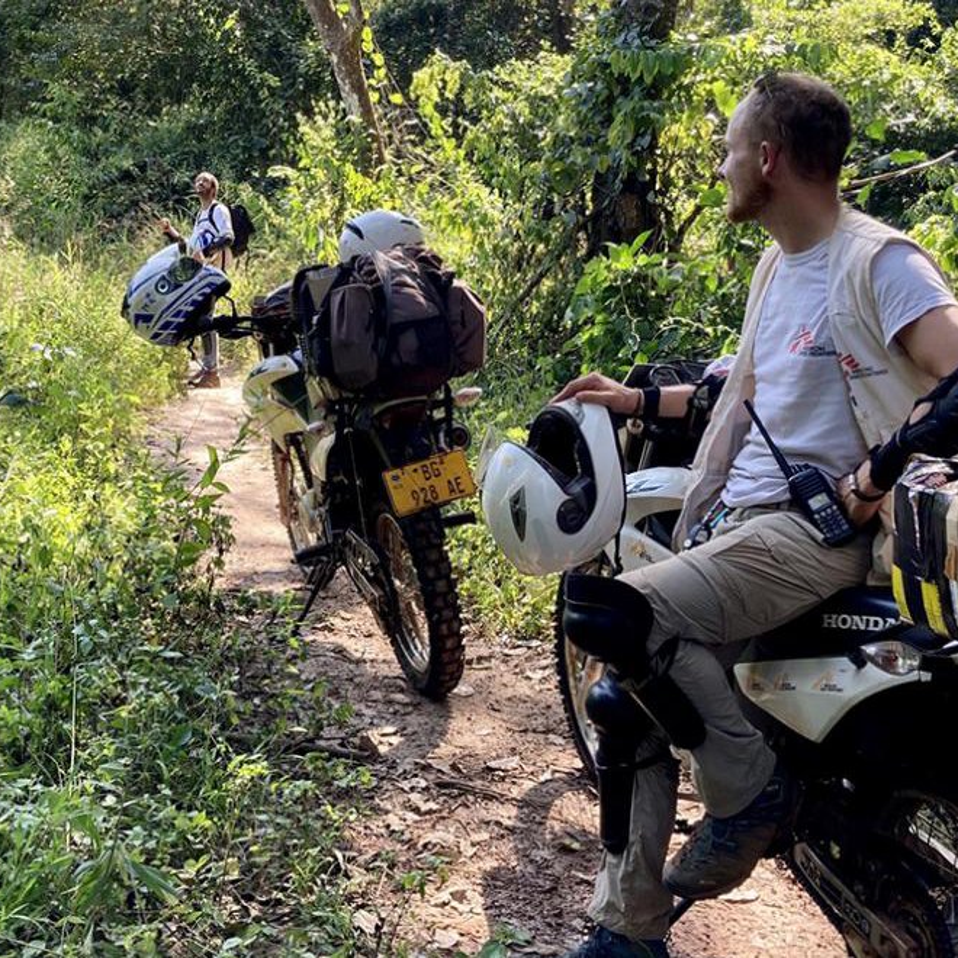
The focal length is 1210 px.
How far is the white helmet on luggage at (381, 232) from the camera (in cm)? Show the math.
Edges: (338, 245), (422, 227)
True size ≈ 32.8 cm
Size in pixels = √((422 - 338)² + (245 - 227)²) = 86 px
Distance = focal length × true size / size in pixels = 1210 × 32.8 / 86 = 461.5 cm
